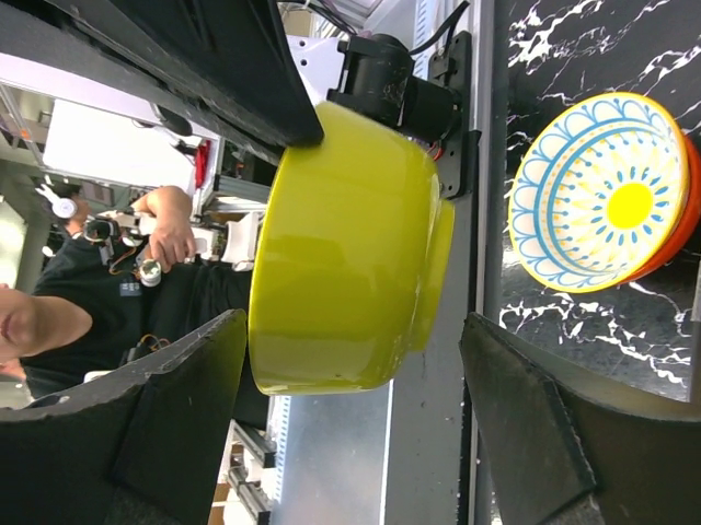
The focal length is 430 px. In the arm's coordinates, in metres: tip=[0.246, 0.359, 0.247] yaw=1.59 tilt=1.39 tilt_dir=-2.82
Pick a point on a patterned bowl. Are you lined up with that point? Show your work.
Patterned bowl: at (597, 201)
Going straight down, the gripper lands at: (677, 363)
Gap right in the picture ≈ -0.012 m
Gap up in the picture ≈ 0.112 m
Picture right, in the arm's axes = (cos(yaw), sin(yaw)) = (cos(1.59), sin(1.59)) = (-0.019, 1.000)
Picture up, in the arm's axes = (-sin(yaw), cos(yaw)) = (-1.000, -0.019)
Move = gap right × picture right + gap up × picture up = -0.012 × (-0.019, 1.000) + 0.112 × (-1.000, -0.019) = (-0.112, -0.014) m
New position = tip + move = (0.246, 0.359) + (-0.112, -0.014) = (0.134, 0.345) m
Distance to move = √((-0.112)² + (-0.014)²) = 0.113 m
Lined up (within 0.02 m)? 0.113 ≥ 0.02, so no
